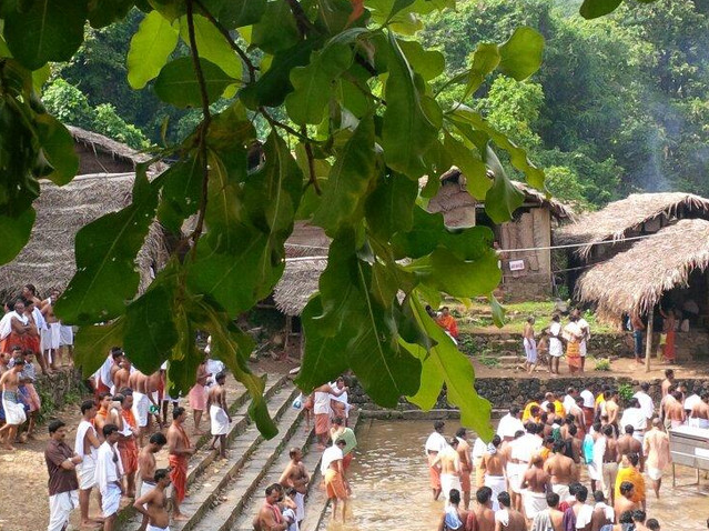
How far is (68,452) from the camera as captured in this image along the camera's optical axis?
8.39 meters

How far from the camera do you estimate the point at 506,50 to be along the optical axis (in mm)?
1657

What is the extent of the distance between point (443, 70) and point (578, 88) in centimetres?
3395

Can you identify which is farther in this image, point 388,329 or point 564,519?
point 564,519

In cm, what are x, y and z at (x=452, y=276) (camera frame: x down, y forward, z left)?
(2, 162, -15)

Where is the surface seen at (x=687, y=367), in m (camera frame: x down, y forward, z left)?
(1.94, 20.32, -6.41)

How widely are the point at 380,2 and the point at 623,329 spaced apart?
66.6 ft

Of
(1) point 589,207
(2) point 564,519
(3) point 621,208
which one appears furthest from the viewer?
(1) point 589,207

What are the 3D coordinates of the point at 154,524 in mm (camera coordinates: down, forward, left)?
(2158, 8490, 1669)

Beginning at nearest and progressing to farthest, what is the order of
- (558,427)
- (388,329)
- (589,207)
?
(388,329) < (558,427) < (589,207)

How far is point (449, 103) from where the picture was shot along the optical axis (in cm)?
170

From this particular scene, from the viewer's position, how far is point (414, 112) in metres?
1.31

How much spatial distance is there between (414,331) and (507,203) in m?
0.25

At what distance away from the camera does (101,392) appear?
13.5 m

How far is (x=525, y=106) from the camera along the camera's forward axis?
1123 inches

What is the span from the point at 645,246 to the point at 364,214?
20.8 m

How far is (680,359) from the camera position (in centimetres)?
2082

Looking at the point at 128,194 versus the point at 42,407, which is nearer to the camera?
the point at 42,407

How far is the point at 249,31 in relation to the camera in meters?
1.80

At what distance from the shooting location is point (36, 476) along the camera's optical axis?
1033 cm

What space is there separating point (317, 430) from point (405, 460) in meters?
1.55

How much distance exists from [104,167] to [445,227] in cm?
2099

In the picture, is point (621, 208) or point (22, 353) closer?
point (22, 353)
